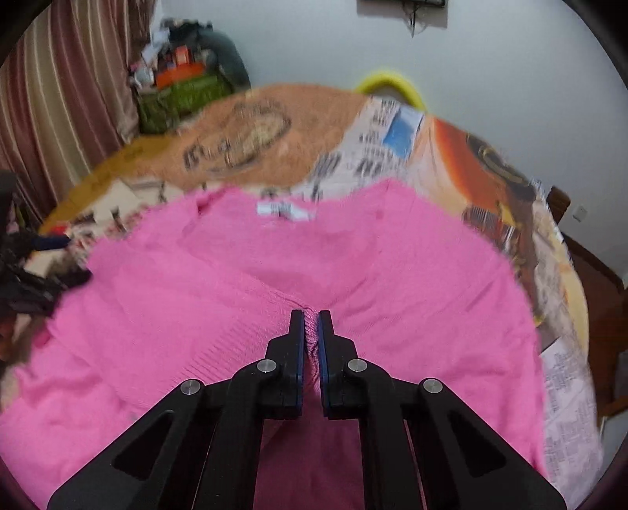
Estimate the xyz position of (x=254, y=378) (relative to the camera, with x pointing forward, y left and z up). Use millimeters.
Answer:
(70, 17, -38)

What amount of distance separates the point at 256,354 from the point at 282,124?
1.284 feet

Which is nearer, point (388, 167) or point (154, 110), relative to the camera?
point (388, 167)

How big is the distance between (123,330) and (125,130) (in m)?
1.729

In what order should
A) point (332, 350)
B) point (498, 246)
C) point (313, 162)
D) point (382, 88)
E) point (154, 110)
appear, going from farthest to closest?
point (154, 110) > point (382, 88) > point (313, 162) > point (498, 246) > point (332, 350)

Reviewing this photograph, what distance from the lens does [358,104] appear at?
403 millimetres

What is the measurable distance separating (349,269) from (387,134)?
1.049 ft

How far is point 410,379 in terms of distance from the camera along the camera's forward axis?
9.5 cm

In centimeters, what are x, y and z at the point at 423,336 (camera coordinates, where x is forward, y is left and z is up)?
(10.8, -5.9, -3.8)

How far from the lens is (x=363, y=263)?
0.139m

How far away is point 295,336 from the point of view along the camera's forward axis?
0.316 ft

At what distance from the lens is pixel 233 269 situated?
14.4cm

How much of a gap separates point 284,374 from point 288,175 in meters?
0.248

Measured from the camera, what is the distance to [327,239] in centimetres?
16.1

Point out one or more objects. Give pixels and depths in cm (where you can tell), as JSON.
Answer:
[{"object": "yellow hoop", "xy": [390, 81]}, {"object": "striped curtain", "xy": [59, 98]}, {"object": "pink cardigan", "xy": [275, 255], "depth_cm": 15.4}]

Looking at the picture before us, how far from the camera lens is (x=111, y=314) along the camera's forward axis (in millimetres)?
120

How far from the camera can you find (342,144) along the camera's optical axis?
32.2cm

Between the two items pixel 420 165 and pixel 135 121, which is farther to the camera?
pixel 135 121
